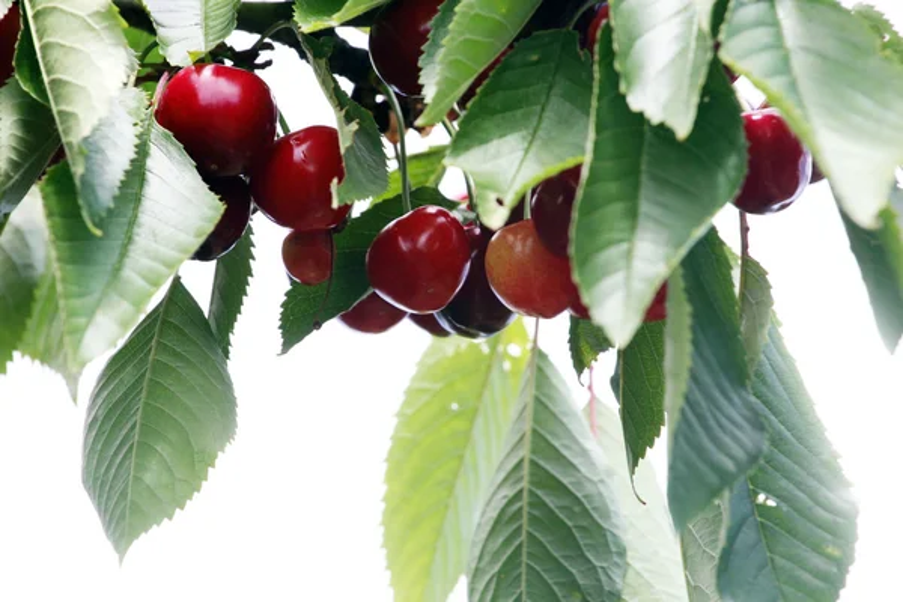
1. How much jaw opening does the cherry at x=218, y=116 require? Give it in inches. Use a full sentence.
The breadth of the cherry at x=218, y=116 is about 1.0 in.
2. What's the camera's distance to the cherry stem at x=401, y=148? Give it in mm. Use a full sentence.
The cherry stem at x=401, y=148 has a depth from the camera of 412 mm.
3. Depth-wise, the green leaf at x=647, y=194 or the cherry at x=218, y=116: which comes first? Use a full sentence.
Depth-wise, of the green leaf at x=647, y=194 and the cherry at x=218, y=116, the nearer is the green leaf.
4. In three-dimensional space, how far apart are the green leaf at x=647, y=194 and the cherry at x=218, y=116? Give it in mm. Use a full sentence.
The direct distance between the green leaf at x=647, y=194 and the cherry at x=218, y=116 works out to 110 mm.
